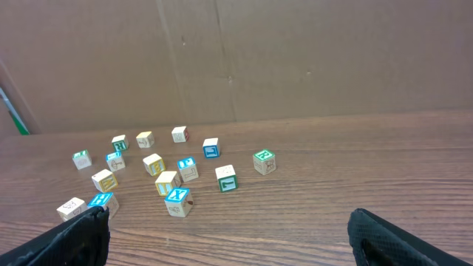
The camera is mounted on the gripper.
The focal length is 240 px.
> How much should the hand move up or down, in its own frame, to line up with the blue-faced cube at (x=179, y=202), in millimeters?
The gripper's vertical error to the blue-faced cube at (x=179, y=202), expressed in its own frame, is 165 mm down.
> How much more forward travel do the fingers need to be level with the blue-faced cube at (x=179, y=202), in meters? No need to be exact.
0.20 m from the fingertips.
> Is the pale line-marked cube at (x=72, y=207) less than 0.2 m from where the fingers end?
Nope
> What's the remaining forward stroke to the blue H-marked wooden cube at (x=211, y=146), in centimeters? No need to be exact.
36 cm from the fingertips.
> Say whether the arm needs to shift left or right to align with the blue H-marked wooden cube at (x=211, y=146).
I'm going with left.
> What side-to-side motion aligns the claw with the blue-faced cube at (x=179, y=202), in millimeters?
Close to 80 mm to the left.
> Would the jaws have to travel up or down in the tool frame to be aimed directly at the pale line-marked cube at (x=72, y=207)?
In the end effector's frame, the vertical direction toward the pale line-marked cube at (x=72, y=207) is down.
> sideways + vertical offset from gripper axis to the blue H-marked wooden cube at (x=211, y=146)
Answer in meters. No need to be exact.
The gripper should go 0.05 m to the left and 0.16 m down.
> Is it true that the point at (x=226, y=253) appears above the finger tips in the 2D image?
Nope.
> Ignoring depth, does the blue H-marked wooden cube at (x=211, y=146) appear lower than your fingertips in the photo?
Nope.
